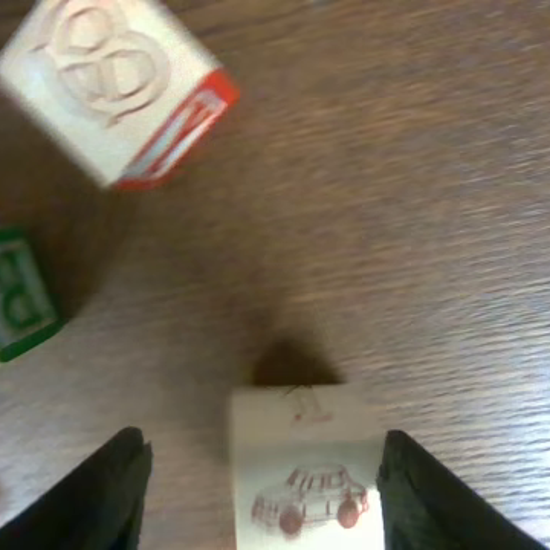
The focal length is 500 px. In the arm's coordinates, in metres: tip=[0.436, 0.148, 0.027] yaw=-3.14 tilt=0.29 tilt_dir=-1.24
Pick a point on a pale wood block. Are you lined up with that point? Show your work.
Pale wood block: pixel (106, 71)
Going straight down, the gripper lands at: (262, 439)
Gap right in the picture ~ -0.029 m
Gap up in the picture ~ 0.071 m
Picture right, in the arm's axes = (cos(yaw), sin(yaw)) = (cos(-3.14), sin(-3.14)) = (-1.000, -0.002)
Picture up, in the arm's axes = (-sin(yaw), cos(yaw)) = (0.002, -1.000)
Move = gap right * picture right + gap up * picture up = -0.029 * (-1.000, -0.002) + 0.071 * (0.002, -1.000) = (0.029, -0.071) m
Goal = tip + move = (0.436, 0.148) + (0.029, -0.071) = (0.465, 0.077) m
Length of the move = sqrt(0.029**2 + (-0.071)**2) = 0.077 m
Lined up (within 0.02 m)? 0.077 >= 0.02, so no
